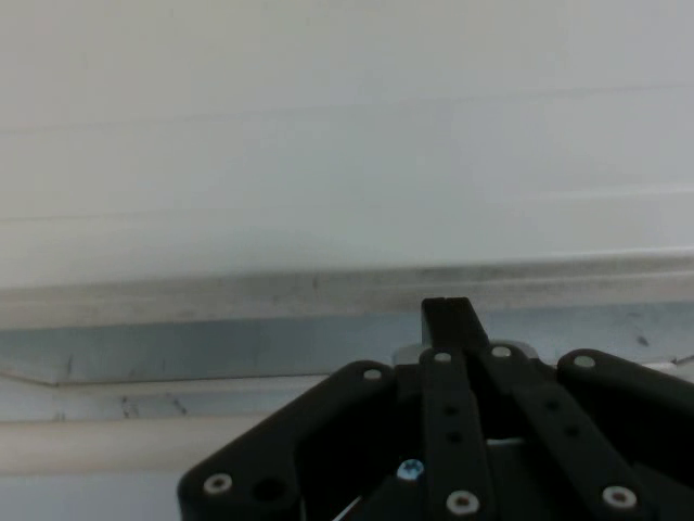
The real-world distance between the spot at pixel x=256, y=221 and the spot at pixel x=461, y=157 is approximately 69 mm.
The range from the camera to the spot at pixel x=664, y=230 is 194 mm.
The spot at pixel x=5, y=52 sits 230 mm from the camera.
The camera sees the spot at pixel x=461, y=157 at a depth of 207 mm.
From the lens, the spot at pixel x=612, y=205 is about 198 mm away.
